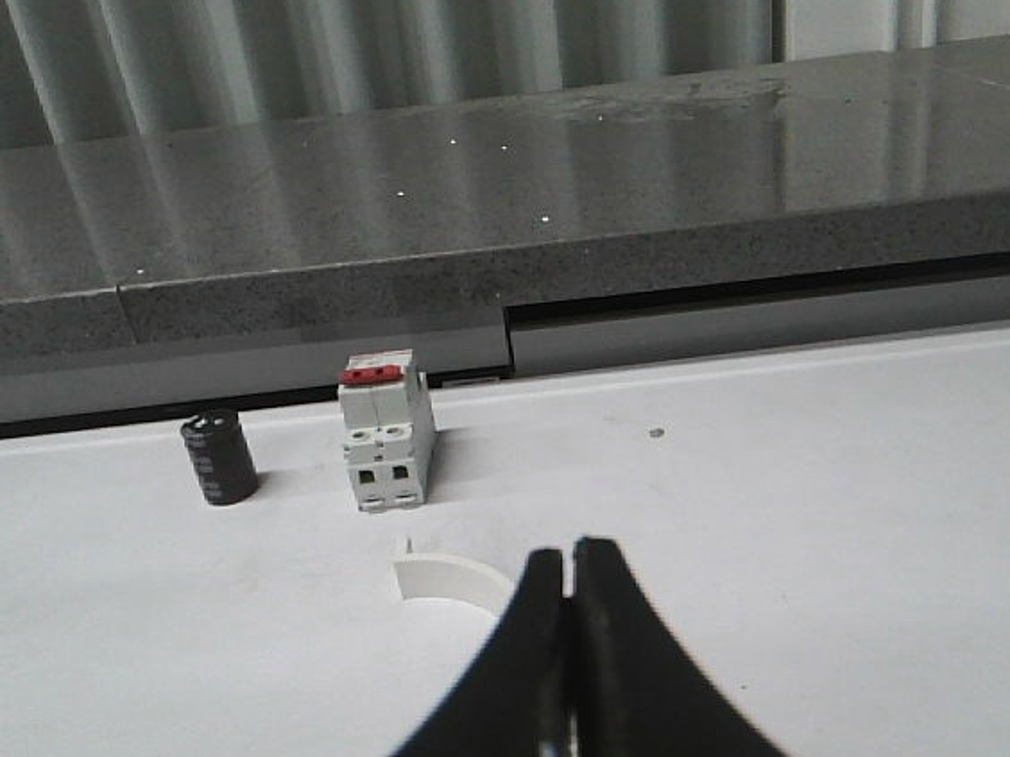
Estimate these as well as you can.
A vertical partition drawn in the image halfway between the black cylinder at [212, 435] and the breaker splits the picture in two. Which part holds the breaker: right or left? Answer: right
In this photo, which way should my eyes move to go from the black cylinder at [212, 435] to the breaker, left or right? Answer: right
